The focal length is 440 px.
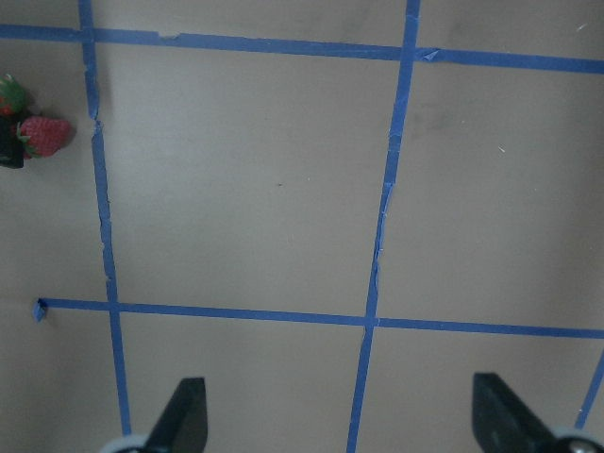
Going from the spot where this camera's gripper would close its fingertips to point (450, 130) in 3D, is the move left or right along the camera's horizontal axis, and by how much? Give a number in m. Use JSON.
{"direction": "right", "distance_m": 0.107}

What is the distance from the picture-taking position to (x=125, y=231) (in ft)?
1.274

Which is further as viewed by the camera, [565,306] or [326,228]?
[565,306]

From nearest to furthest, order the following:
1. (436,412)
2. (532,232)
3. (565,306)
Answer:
1. (532,232)
2. (565,306)
3. (436,412)

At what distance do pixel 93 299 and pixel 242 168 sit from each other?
0.635 ft

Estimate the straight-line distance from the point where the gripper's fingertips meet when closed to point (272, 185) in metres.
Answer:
0.235

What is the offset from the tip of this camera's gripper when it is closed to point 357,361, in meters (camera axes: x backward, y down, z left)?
(-0.275, 0.076, -0.041)

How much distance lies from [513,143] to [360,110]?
0.129 metres

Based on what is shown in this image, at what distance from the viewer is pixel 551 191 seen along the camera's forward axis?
0.371 meters

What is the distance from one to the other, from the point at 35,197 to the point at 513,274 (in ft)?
1.410

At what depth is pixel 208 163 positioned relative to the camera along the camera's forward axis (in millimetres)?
366

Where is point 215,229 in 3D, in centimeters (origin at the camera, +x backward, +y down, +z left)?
(-38.7, 0.2, 7.7)

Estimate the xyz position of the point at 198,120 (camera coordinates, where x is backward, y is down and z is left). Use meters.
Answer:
(-0.353, -0.087, 0.084)

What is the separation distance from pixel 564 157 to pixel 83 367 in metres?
0.488

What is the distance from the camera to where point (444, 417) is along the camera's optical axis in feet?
1.507

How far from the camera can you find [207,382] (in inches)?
17.58

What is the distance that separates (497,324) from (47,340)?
438mm

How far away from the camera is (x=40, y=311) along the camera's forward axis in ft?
1.355

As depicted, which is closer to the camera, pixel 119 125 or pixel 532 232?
pixel 119 125

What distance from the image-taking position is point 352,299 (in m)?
0.411

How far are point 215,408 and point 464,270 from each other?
11.35 inches

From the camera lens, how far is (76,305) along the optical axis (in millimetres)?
416

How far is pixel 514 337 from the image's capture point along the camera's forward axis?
0.423 meters

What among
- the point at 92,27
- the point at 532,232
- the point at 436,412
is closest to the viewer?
the point at 92,27

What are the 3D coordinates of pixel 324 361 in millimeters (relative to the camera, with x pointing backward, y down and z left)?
(-436, 133, -21)

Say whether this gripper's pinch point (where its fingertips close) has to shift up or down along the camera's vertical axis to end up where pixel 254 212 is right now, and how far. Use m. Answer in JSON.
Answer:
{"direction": "up", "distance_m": 0.071}
